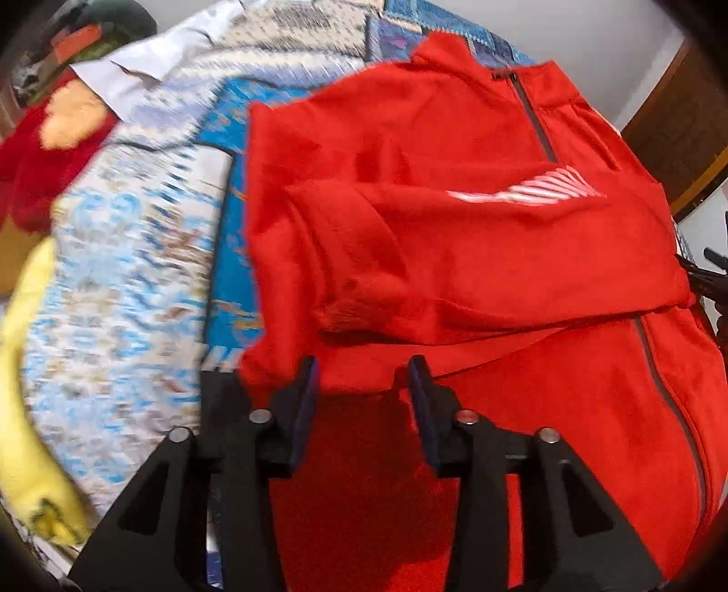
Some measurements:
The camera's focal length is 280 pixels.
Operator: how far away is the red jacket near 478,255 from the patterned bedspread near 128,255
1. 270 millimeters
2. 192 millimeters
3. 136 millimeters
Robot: 2
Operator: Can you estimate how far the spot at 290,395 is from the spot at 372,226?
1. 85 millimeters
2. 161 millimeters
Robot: 1
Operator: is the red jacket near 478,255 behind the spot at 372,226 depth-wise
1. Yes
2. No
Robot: 1
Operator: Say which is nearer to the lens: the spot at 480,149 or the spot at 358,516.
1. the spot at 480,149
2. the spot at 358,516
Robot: 2
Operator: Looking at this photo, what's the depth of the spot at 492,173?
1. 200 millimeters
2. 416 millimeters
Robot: 1
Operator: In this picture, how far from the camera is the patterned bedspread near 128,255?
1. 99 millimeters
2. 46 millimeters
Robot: 1
